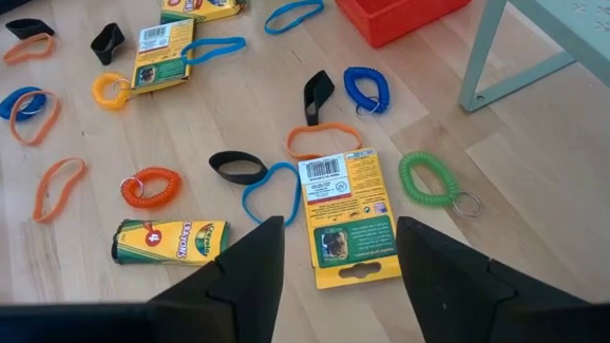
<question>does the camera sit more than 14 centimeters from the surface at (275, 152)
(yes/no)</question>
<answer>Yes</answer>
<question>Estimate the distance between the camera and the crayon box at (353, 217). Measure in centimetres. Digits only.</question>
<answer>28.0</answer>
<question>Not the pixel distance, the real one: how far is the crayon box at (353, 217) from the surface at (51, 171) in centimetres? Digits only.</question>
<answer>32.8</answer>
<question>From the viewpoint of this shot, is the surface at (520, 70) under 20 centimeters away? (yes/no)</question>
<answer>No</answer>
<question>From this vantage point, how far off is the surface at (360, 175) in centimetres? Digits only.</question>
<answer>29.5</answer>
